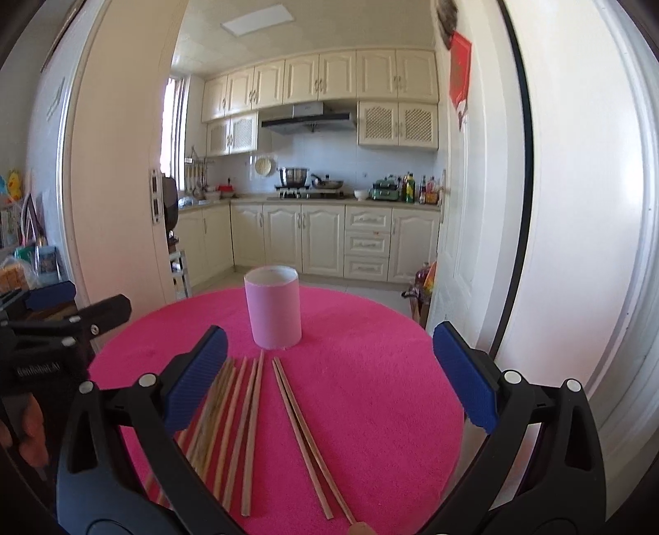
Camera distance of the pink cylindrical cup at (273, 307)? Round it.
Around 34 cm.

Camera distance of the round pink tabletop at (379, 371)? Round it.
Around 31 cm.

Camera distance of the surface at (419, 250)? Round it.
Around 216 cm.

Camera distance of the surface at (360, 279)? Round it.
Around 239 cm.

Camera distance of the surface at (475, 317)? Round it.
Around 51 cm.

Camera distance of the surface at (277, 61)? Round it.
Around 212 cm.

